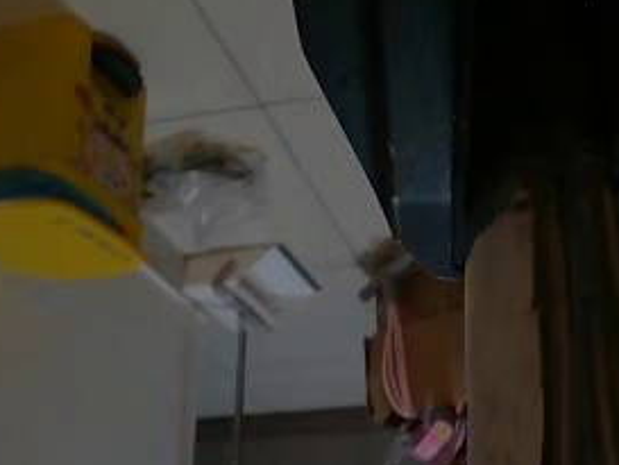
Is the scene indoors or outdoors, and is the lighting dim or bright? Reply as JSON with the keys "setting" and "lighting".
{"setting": "indoors", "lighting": "dim"}
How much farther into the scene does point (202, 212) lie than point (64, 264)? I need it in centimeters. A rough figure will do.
~19 centimetres.
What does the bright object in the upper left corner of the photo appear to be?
A yellow tub or container
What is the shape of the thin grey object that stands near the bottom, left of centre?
It is long, thin and straight, like a pole.
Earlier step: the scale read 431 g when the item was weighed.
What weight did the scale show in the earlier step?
431 g
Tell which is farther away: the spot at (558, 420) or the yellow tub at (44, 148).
The yellow tub.
